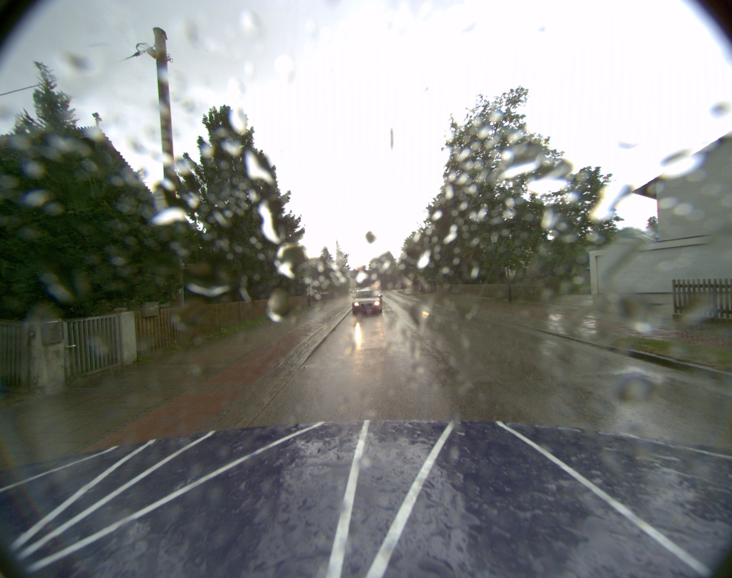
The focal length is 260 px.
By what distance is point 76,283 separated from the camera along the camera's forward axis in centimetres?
451

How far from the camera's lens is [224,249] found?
12.5 metres

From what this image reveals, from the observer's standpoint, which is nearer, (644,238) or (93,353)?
(93,353)

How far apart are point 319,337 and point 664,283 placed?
1697cm

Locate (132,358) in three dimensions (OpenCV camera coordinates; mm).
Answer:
(-4910, 1395, 5359)

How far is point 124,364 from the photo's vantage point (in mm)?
5140

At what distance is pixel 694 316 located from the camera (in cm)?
705

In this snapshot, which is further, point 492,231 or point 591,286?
point 492,231

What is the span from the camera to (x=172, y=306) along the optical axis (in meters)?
6.94

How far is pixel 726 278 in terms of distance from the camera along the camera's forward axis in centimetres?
1112

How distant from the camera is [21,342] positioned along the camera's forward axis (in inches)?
147

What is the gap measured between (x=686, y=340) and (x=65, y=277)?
501 inches

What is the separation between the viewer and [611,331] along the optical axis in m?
7.45

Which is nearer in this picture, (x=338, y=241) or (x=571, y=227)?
(x=571, y=227)

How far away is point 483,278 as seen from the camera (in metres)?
26.1

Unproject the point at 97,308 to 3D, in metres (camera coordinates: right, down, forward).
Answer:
(-5.62, 0.35, 5.36)

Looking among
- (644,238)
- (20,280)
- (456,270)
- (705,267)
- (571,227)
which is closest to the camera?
(20,280)

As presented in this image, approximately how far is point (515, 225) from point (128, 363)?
923 inches

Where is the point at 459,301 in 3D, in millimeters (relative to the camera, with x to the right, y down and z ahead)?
(7252, 743, 20342)

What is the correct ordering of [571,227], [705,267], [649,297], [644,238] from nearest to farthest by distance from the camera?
1. [705,267]
2. [649,297]
3. [571,227]
4. [644,238]

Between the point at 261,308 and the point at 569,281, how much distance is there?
3018 centimetres

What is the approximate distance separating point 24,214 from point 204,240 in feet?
22.7

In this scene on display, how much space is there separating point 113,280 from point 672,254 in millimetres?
21247
